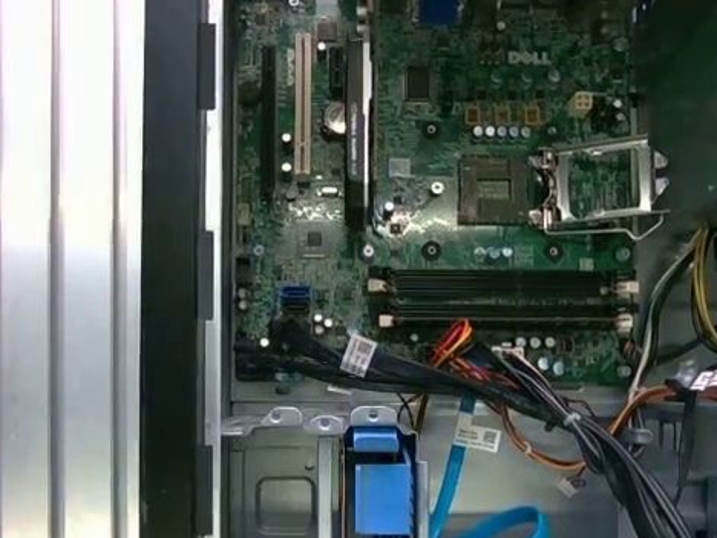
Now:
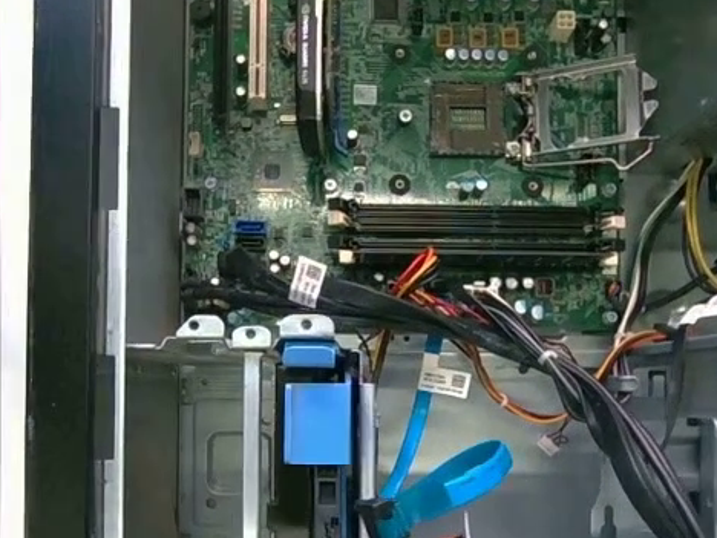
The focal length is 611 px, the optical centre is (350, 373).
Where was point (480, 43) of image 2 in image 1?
[505, 120]
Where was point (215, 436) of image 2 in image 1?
[263, 480]
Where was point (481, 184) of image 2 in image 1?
[507, 250]
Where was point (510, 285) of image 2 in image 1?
[534, 345]
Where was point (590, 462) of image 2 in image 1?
[605, 502]
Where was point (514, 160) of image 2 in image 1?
[536, 227]
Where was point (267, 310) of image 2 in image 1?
[319, 376]
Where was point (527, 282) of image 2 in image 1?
[549, 342]
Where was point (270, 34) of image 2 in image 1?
[312, 112]
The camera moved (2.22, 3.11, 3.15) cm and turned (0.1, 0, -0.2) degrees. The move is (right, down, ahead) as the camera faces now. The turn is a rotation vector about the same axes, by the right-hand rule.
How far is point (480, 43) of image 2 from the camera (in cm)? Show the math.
Match in image 1: (505, 120)
Lens distortion: small
With the camera's turn undone = (505, 120) rotated by (-0.1, 0, 0.2) degrees = (506, 122)
Disparity in y = 122 − 43 = 79 px
Pixels from centre = 122 − 373 = -251 px
Depth = (focal length × move down − pixels from centre × move ahead) ÷ disparity = (611 × 3.11 − (-251) × 3.15) ÷ 79 = (1900.21 − (-790.65)) ÷ 79 = 2690.86 ÷ 79 = 34.1 cm
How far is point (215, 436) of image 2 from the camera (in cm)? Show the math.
Match in image 1: (263, 480)
Lens distortion: small
With the camera's turn undone = (263, 480) rotated by (-0.1, 0, 0.2) degrees = (263, 481)
Disparity in x = 263 − 215 = 48 px
Pixels from centre = 263 − 350 = -87 px
Depth = (focal length × move right − pixels from centre × move ahead) ÷ disparity = (611 × 2.22 − (-87) × 3.15) ÷ 48 = (1356.42 − (-274.05)) ÷ 48 = 1630.47 ÷ 48 = 34.0 cm
